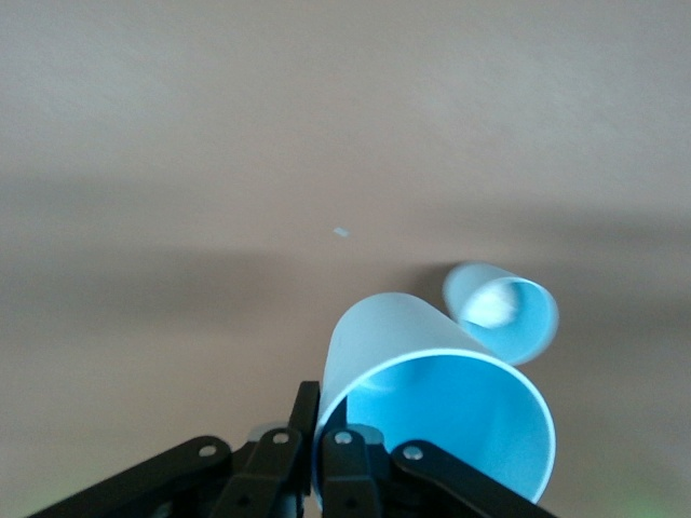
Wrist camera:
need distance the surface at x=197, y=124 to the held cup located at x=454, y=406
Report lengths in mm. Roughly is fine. Roughly 303 millimetres in a straight line.
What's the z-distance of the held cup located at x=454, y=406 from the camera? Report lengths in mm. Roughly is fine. About 186 millimetres from the camera.
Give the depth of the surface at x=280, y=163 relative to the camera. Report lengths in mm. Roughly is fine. 367 millimetres.
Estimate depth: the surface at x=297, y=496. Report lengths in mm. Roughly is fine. Close to 116 millimetres.
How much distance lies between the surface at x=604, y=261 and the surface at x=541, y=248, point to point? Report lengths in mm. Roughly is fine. That's roughly 68 millimetres.
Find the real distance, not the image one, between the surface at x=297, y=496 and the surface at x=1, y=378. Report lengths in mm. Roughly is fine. Estimated: 440 millimetres.
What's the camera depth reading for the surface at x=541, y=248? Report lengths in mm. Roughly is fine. Around 405 millimetres.
